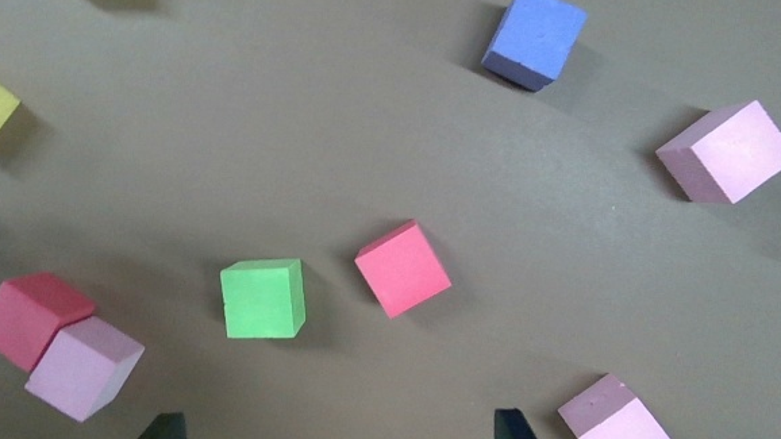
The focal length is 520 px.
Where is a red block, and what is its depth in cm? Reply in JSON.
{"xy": [31, 305], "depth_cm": 45.0}
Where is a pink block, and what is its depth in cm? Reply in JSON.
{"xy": [401, 268], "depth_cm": 43.7}
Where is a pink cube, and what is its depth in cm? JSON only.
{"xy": [734, 149], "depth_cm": 41.7}
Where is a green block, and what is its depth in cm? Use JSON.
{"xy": [262, 291], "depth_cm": 44.1}
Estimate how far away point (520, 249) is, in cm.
48.9
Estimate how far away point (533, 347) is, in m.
0.496
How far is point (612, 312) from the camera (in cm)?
49.0
